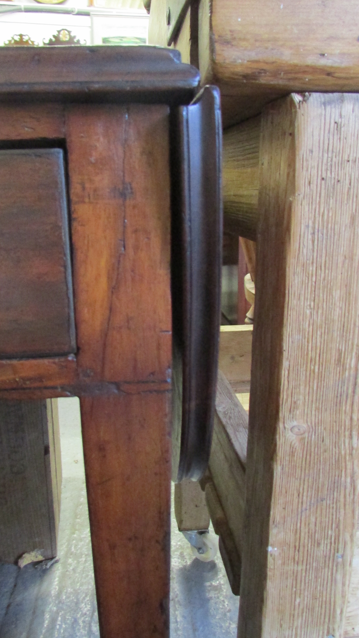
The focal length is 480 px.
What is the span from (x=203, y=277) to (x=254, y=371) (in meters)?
0.18

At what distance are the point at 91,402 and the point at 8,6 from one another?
10.2 feet

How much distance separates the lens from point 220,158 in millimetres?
300

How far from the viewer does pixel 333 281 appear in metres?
0.39

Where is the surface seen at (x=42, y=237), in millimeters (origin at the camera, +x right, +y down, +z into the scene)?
(-88, -52, 308)

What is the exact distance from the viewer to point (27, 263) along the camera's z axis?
1.02 ft

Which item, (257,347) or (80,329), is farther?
(257,347)

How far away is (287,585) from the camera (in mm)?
440

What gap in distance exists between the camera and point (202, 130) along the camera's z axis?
0.96 ft

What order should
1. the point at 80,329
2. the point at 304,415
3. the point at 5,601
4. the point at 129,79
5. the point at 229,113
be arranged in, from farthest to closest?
the point at 5,601
the point at 229,113
the point at 304,415
the point at 80,329
the point at 129,79

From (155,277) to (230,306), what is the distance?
1.94 m

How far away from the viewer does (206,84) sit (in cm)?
35

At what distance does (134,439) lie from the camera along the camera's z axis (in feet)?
1.17

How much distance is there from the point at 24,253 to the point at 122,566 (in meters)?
0.26

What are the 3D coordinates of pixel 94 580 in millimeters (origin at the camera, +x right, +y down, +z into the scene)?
(-73, 225, 415)

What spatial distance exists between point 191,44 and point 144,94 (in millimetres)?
165

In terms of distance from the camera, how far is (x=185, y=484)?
1.01 metres

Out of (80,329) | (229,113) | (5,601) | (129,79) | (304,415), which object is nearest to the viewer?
(129,79)

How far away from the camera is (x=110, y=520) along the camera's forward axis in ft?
1.23

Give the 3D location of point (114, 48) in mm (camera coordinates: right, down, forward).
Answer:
(-39, -163, 287)

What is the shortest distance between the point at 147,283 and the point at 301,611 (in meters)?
0.35
